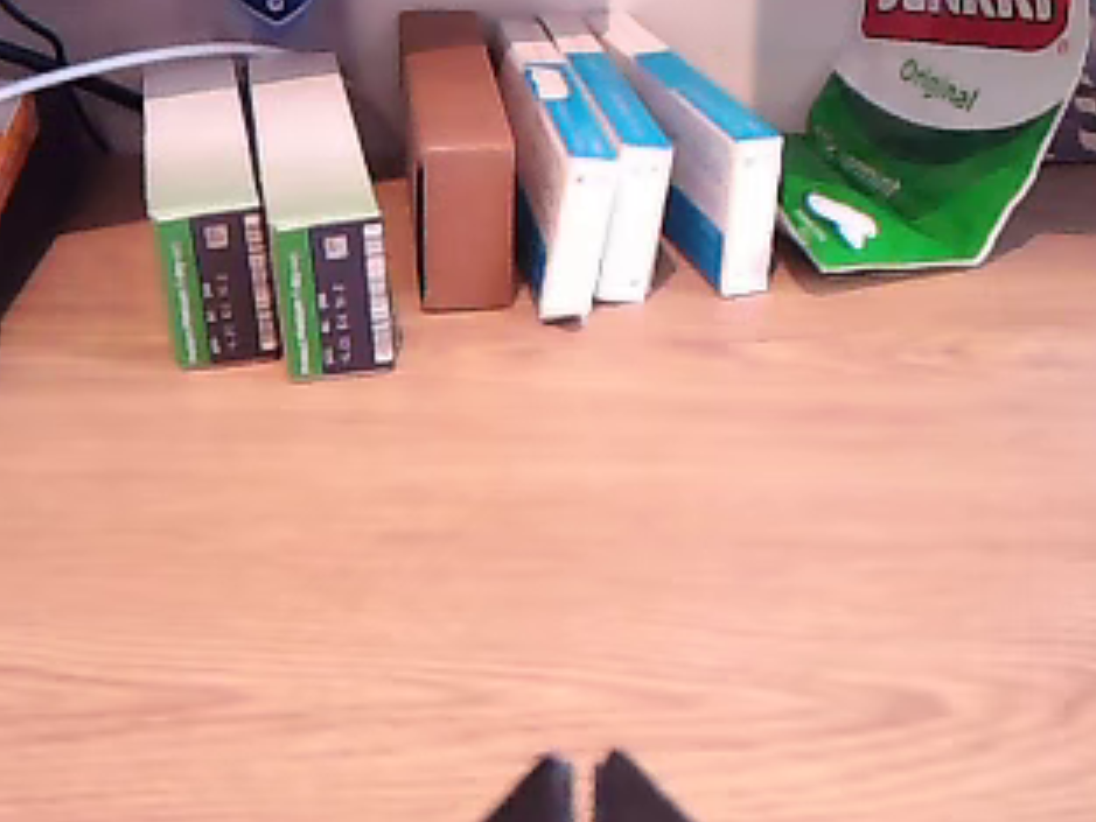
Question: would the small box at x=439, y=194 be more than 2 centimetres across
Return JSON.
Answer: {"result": true}

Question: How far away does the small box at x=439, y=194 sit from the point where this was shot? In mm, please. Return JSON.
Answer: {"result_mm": 481}

